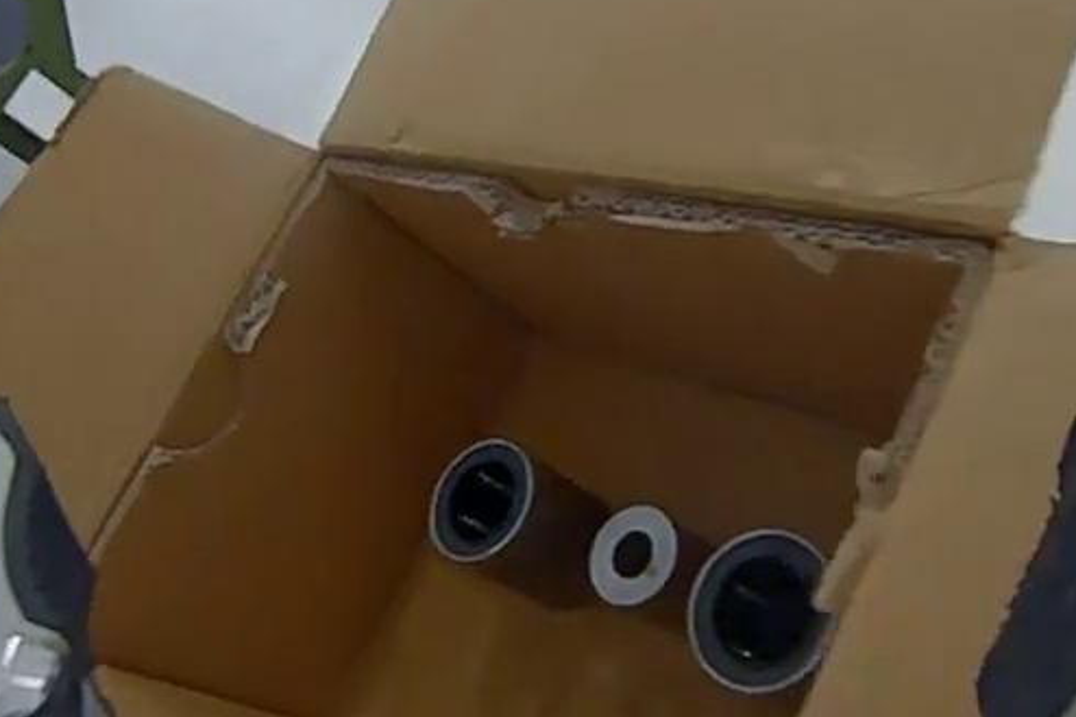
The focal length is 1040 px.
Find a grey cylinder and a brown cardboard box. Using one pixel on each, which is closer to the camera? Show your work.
Grey cylinder: pixel (508, 517), depth ≈ 43.0 cm
Brown cardboard box: pixel (674, 173), depth ≈ 30.0 cm
Depths: 30.0 < 43.0
Closer to the camera: brown cardboard box
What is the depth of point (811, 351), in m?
0.351
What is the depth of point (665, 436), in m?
0.459
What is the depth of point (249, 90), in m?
2.387
